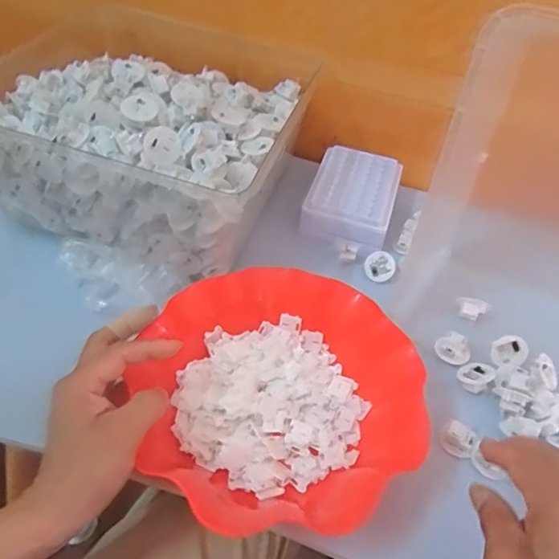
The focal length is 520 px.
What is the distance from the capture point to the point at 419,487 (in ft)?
1.403

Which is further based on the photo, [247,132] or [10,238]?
[10,238]

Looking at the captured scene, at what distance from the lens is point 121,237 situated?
0.517m

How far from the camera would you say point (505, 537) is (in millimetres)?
289

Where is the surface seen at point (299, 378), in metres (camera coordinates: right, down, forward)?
(0.018, 0.087, 0.453)

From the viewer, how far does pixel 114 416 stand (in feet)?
1.130

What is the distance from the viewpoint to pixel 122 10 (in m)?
0.670

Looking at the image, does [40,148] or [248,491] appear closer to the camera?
[248,491]

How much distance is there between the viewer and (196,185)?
447 mm

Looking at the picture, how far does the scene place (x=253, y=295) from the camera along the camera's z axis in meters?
0.473

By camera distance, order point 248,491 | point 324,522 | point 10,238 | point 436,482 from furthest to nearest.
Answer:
point 10,238, point 436,482, point 248,491, point 324,522

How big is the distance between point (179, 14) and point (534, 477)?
25.61 inches

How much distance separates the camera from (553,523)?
0.852 ft

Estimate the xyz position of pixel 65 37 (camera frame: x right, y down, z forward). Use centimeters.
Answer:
(-27.5, -31.1, 66.2)

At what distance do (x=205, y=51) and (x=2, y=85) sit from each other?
269 mm

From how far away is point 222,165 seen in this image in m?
0.453

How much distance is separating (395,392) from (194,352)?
173 millimetres

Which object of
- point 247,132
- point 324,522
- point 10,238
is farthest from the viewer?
point 10,238

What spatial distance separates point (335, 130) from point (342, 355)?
336 mm

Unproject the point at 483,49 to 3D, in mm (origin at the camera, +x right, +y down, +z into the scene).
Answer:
(142, -161, 360)

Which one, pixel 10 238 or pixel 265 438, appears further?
pixel 10 238

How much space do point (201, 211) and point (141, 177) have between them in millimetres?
59

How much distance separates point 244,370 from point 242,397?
25mm
